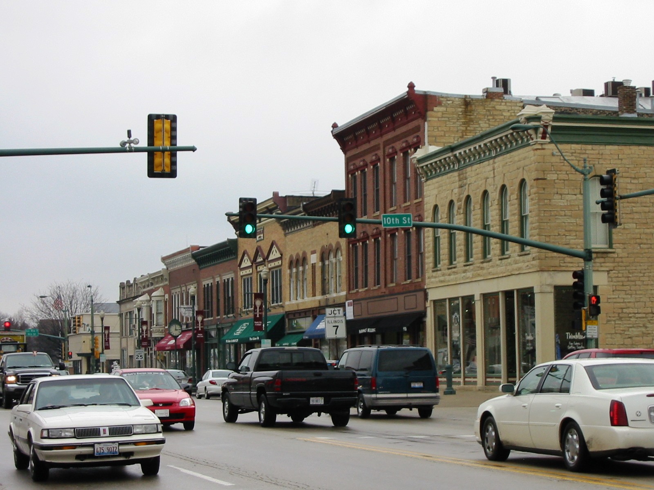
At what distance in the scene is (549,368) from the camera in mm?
15188

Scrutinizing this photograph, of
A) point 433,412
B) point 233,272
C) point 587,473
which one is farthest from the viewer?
point 233,272

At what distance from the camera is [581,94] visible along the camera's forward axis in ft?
192

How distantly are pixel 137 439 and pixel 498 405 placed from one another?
5446mm

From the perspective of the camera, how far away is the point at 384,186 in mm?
48406

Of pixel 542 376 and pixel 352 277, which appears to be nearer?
pixel 542 376

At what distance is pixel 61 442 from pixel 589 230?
18.3 metres

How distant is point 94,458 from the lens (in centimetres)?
1388

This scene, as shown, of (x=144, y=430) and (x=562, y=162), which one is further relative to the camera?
(x=562, y=162)

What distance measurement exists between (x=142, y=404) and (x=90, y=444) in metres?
1.61

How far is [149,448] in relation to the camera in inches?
559

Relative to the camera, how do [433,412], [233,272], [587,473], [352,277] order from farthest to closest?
1. [233,272]
2. [352,277]
3. [433,412]
4. [587,473]

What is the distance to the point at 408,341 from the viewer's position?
46344mm

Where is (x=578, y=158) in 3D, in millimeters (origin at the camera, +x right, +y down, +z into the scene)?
(8558, -2936, 36656)

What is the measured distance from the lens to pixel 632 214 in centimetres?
3725

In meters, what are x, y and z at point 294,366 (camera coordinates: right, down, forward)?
(-0.77, 2.93, 26.02)

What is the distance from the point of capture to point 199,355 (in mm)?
75625

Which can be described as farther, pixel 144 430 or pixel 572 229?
pixel 572 229

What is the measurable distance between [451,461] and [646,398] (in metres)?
3.80

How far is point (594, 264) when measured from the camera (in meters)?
36.7

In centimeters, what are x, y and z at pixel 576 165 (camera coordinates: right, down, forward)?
(848, -269, 3672)

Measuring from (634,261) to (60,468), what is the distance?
2656 centimetres

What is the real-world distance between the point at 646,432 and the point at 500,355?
25.8 metres
